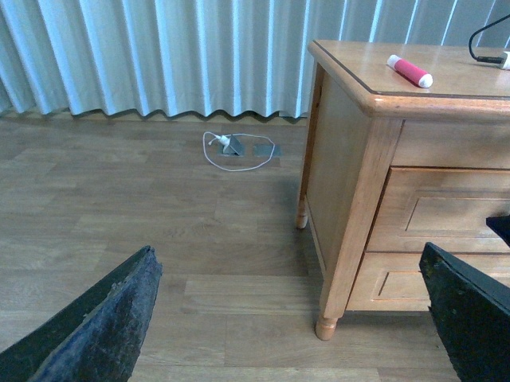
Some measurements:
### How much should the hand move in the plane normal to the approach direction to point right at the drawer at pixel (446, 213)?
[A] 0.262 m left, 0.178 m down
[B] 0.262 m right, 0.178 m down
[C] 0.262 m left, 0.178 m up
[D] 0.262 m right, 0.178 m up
B

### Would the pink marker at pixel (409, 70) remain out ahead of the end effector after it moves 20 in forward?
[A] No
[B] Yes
A

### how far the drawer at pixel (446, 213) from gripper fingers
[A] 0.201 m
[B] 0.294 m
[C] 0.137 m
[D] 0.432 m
D

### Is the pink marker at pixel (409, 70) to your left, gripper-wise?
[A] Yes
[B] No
B

